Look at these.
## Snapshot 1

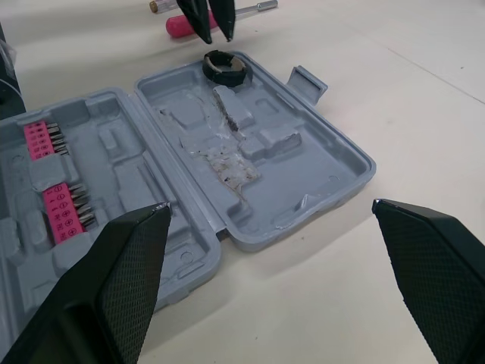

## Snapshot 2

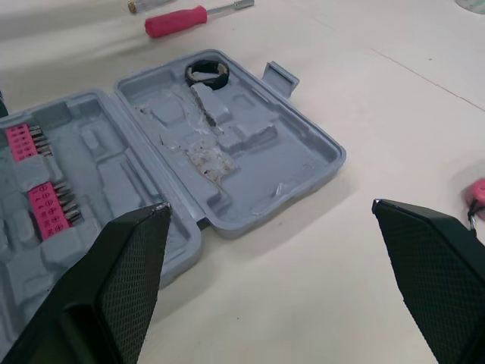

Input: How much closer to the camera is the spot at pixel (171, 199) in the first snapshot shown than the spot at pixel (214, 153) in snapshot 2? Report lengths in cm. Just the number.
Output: 4.9
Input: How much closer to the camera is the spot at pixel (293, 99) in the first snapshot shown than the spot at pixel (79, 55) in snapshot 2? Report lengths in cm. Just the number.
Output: 9.1
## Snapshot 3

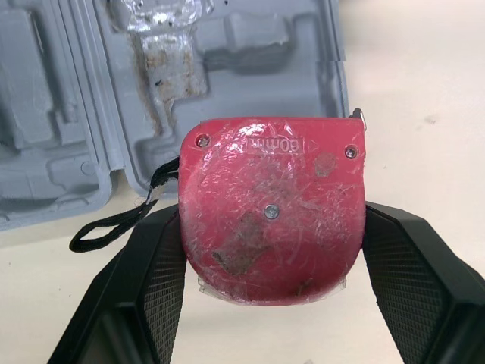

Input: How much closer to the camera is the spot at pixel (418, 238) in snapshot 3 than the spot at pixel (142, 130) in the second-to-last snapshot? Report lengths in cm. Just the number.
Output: 18.4
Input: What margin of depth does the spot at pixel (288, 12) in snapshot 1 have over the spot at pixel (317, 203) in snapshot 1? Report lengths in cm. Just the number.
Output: 23.0
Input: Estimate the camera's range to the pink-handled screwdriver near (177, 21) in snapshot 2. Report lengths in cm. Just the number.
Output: 38.4
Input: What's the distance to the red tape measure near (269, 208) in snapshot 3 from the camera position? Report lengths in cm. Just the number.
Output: 8.7
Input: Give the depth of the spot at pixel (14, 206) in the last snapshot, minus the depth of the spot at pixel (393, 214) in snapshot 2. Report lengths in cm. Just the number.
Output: 7.5
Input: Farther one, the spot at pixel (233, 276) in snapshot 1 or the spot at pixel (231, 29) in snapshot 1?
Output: spot at pixel (231, 29) in snapshot 1
